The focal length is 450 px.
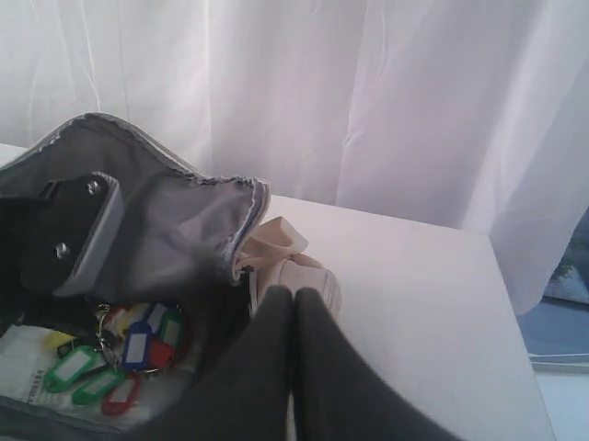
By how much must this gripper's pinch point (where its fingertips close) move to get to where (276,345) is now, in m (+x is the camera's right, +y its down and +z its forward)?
(-0.003, -0.004, -0.033)

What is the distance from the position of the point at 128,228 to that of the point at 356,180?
0.447 meters

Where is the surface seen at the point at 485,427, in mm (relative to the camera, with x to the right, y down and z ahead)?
(204, 242, 487)

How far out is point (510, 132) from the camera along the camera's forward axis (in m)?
0.754

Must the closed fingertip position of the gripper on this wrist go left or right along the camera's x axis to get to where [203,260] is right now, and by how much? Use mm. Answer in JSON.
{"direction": "left", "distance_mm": 78}

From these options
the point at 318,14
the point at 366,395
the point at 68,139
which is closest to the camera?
the point at 366,395

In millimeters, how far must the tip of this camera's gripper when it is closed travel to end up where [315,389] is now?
47

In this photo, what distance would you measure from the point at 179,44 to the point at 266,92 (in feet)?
0.535

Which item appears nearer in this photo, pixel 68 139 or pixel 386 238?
pixel 68 139

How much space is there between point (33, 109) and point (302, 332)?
986 millimetres

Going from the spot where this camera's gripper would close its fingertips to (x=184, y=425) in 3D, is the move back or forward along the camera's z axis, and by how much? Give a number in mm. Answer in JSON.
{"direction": "back", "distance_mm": 60}

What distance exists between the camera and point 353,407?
6.8cm

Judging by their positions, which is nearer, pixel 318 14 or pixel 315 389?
pixel 315 389

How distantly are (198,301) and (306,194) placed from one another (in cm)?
41.9

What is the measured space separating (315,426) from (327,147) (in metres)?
0.751

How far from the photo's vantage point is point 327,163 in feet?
2.688

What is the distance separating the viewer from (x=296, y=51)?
722 mm

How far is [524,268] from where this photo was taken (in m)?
0.831

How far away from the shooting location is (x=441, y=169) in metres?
0.808

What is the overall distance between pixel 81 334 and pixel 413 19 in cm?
60.5

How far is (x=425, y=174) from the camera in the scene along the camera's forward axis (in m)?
0.816

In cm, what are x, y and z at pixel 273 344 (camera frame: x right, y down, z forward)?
(-0.4, 2.8, 8.7)

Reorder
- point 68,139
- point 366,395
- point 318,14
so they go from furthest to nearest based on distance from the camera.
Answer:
1. point 318,14
2. point 68,139
3. point 366,395

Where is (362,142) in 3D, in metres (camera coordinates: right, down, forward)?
(0.120, -0.101, 0.791)

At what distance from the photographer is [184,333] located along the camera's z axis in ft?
1.489

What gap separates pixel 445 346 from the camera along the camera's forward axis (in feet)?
1.876

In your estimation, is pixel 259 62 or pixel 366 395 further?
pixel 259 62
